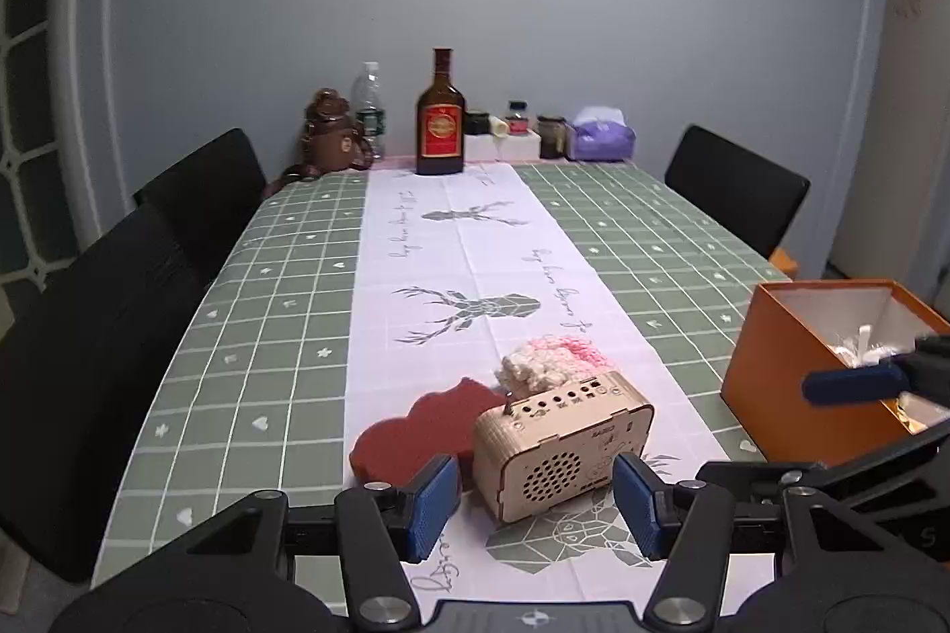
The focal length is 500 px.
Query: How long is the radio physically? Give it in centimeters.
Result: 12.0
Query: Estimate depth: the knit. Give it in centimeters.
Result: 40.5
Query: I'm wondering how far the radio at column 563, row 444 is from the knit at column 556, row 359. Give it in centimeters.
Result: 12.6
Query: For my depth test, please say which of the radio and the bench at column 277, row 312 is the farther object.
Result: bench
